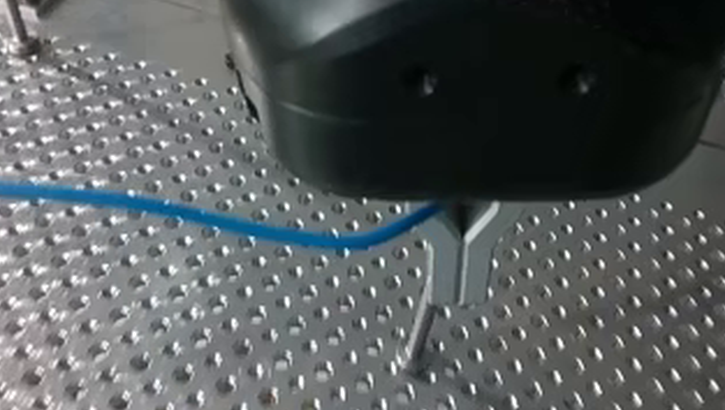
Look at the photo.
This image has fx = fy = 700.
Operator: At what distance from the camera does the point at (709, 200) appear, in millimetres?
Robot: 434 millimetres.
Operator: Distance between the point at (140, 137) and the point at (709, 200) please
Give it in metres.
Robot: 0.349 metres.
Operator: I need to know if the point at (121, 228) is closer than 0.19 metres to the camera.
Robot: No.
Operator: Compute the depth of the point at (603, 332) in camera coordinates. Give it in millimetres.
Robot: 357 millimetres.
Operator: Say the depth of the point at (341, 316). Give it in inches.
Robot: 13.7 inches.
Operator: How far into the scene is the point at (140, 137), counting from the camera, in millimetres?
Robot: 418 millimetres.
